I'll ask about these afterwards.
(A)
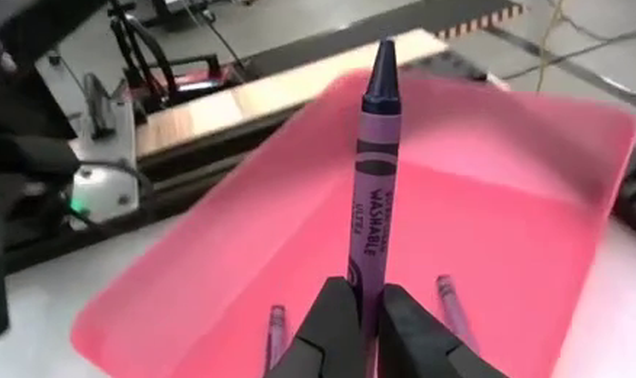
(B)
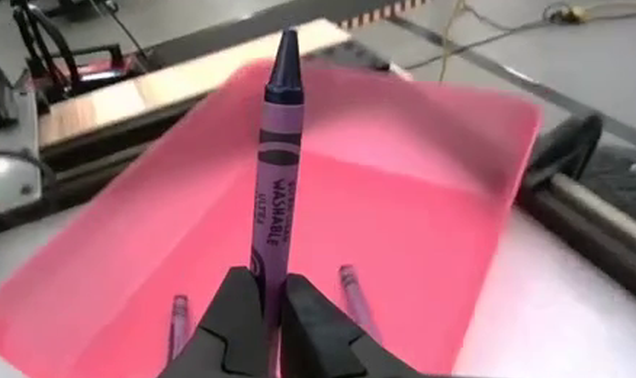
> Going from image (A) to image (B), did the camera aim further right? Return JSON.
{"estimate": "yes"}
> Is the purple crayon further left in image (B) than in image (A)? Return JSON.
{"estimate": "yes"}
